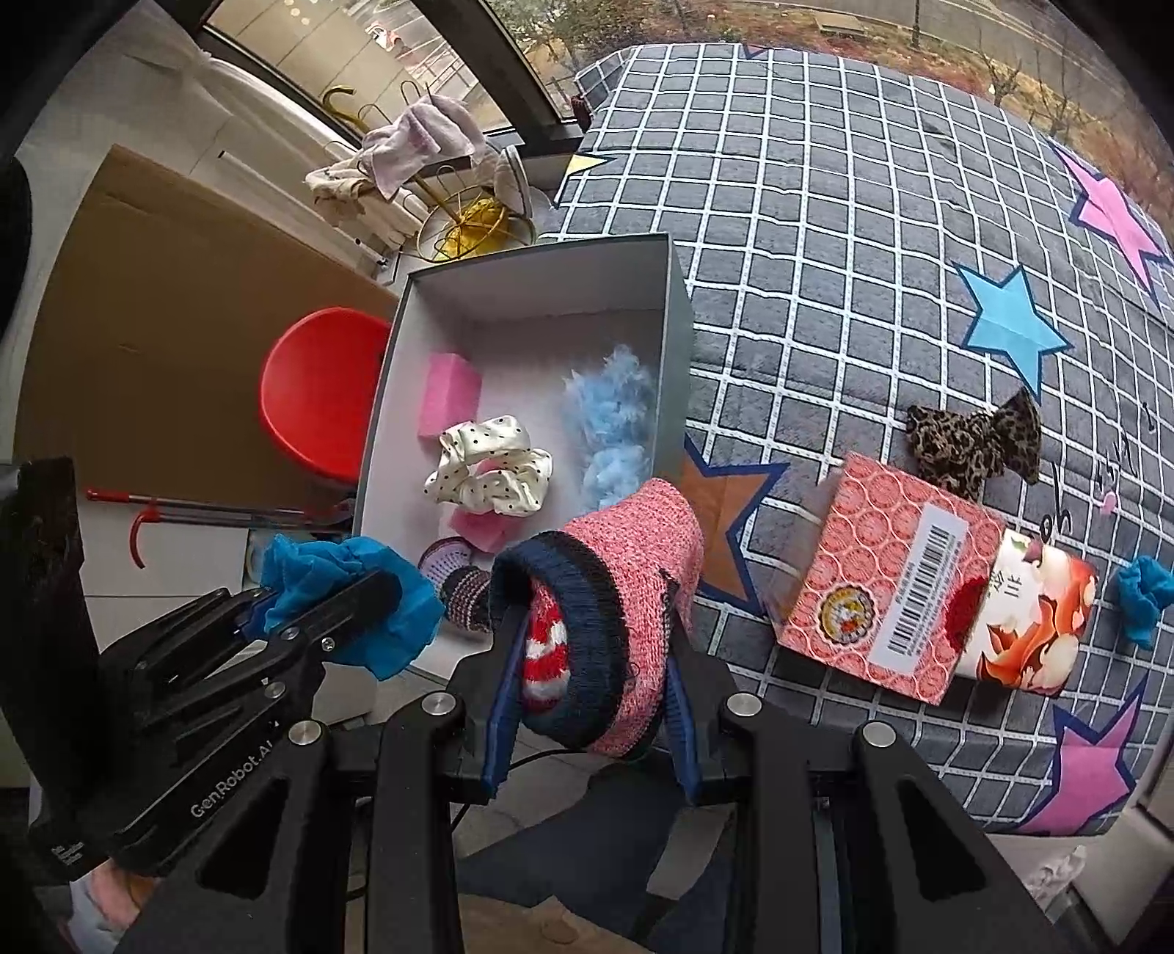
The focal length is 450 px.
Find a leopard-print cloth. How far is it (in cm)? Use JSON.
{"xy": [955, 448], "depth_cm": 21.5}
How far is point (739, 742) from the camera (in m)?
0.068
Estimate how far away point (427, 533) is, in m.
0.357
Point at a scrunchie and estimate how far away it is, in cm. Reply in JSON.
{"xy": [515, 488], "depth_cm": 29.6}
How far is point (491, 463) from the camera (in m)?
0.304
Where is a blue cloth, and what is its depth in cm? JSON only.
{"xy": [303, 574], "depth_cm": 12.0}
